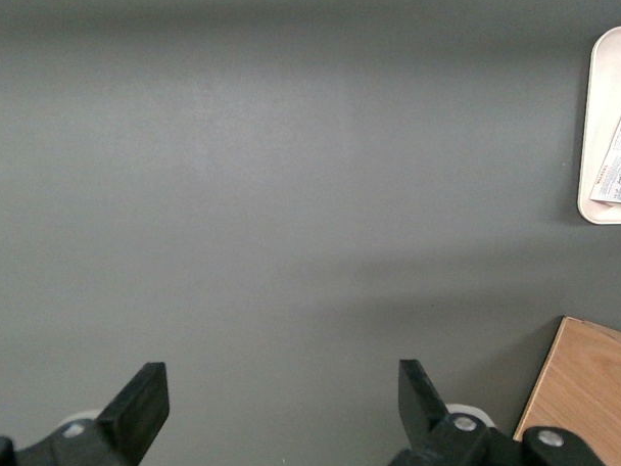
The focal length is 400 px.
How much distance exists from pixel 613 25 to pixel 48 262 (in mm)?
850

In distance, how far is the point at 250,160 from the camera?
1.831ft

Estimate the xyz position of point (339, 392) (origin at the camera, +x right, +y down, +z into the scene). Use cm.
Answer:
(4.6, 25.0, 61.6)

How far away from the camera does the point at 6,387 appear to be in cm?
61.0

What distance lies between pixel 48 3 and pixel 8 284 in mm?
398

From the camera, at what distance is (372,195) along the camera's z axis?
22.30 inches

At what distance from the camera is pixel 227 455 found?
0.634m

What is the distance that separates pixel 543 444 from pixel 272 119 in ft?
1.689

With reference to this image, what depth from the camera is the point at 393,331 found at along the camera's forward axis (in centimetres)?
59.8

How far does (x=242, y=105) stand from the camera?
54.6cm

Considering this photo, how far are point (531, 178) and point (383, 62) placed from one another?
266 mm

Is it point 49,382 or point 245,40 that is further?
point 49,382

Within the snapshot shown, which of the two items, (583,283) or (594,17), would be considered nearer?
(594,17)

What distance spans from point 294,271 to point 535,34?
0.461m

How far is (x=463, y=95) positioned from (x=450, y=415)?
53.2 cm

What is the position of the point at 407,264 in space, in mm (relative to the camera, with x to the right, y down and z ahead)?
(142, 46, 581)

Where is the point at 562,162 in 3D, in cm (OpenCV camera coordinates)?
(35.7, -9.9, 55.9)

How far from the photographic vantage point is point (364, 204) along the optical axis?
568mm

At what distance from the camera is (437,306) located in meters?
0.592

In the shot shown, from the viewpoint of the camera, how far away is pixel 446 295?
0.589m
